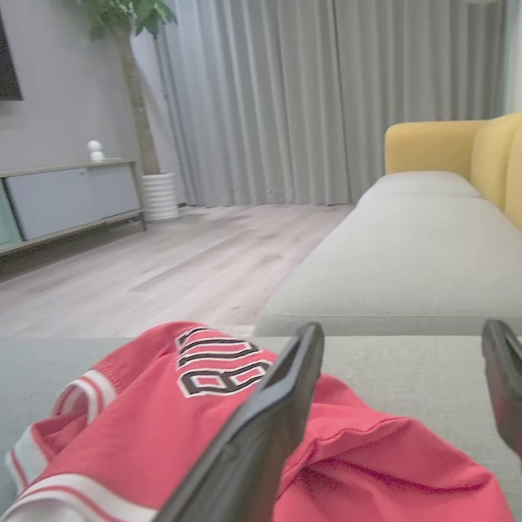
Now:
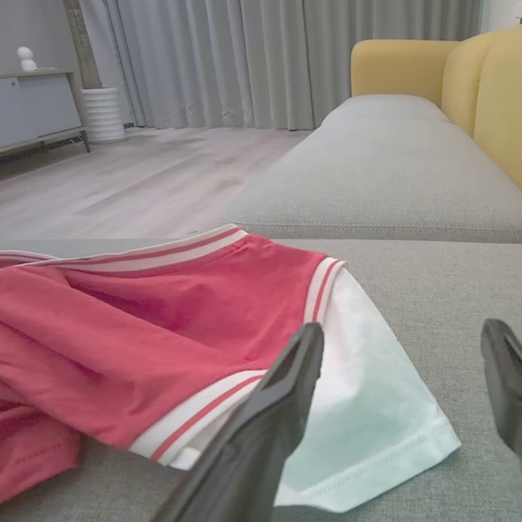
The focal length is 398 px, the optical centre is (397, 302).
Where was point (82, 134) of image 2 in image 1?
[140, 215]
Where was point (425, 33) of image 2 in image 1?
[453, 112]
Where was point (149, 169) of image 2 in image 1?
[198, 246]
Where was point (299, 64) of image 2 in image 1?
[337, 146]
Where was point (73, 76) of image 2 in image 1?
[135, 164]
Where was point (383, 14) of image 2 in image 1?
[413, 97]
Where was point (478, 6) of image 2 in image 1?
[502, 86]
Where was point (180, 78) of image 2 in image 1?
[230, 162]
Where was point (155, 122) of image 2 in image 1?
[205, 202]
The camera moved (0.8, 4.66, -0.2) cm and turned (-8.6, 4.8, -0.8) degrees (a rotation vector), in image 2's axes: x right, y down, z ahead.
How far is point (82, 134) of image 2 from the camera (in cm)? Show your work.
Match in image 1: (140, 215)
Lens distortion: too large to triangulate
Estimated depth: about 252.3 cm
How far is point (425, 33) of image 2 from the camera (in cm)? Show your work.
Match in image 1: (453, 112)
Lens distortion: small
Without the rotation = (453, 112) rotated by (8.6, -4.8, 0.8) degrees = (426, 35)
Parallax in y = 35 - 33 = 2 px, too small to triangulate
Estimated depth: about 314.2 cm
